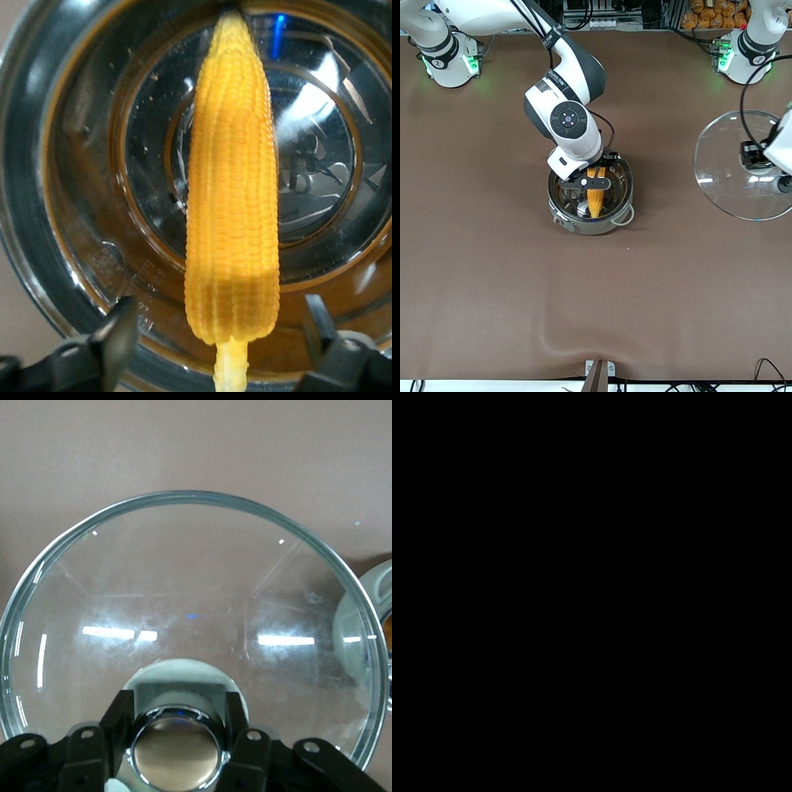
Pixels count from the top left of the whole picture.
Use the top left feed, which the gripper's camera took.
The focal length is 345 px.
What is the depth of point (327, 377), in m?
0.088
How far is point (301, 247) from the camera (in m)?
0.281
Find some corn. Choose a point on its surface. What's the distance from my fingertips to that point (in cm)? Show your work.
Where the fingertips would meet: pixel (221, 305), depth ≈ 16.4 cm
Corn: pixel (231, 188), depth ≈ 17.4 cm
Ahead = object depth - fingertip depth = 17.4 - 16.4 = 1.0 cm
Right of the fingertips ≈ 0.5 cm
Down from the fingertips ≈ -5.6 cm
Straight-line distance = √(ahead² + right² + down²) = √(1.0² + 0.5² + (-5.6)²) = 5.7 cm
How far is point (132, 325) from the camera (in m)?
0.143
